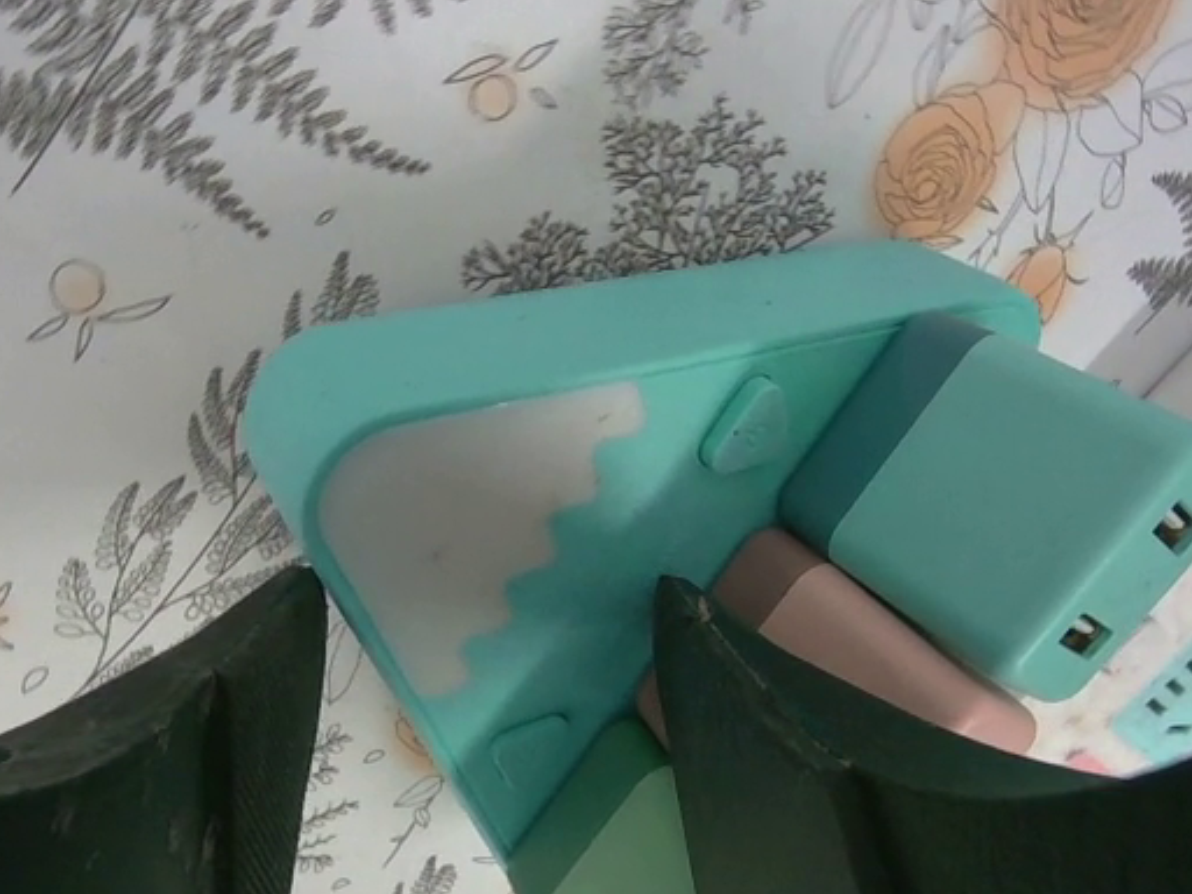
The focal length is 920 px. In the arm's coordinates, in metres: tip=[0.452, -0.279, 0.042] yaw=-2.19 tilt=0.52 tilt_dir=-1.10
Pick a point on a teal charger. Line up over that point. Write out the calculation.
Teal charger: at (1018, 504)
Where the gripper would land: (487, 591)
Offset right in the picture ≈ 0.065 m
Offset up in the picture ≈ 0.024 m
Picture right, in the arm's axes = (cos(yaw), sin(yaw)) = (cos(-2.19), sin(-2.19)) = (-0.580, -0.814)
Picture up, in the arm's axes = (-sin(yaw), cos(yaw)) = (0.814, -0.580)
Move = offset right × picture right + offset up × picture up = 0.065 × (-0.580, -0.814) + 0.024 × (0.814, -0.580) = (-0.018, -0.067) m
New position = tip + move = (0.452, -0.279) + (-0.018, -0.067) = (0.434, -0.346) m
Distance to move = √((-0.018)² + (-0.067)²) = 0.069 m
Lined up already (within 0.02 m)? 0.069 ≥ 0.02, so no
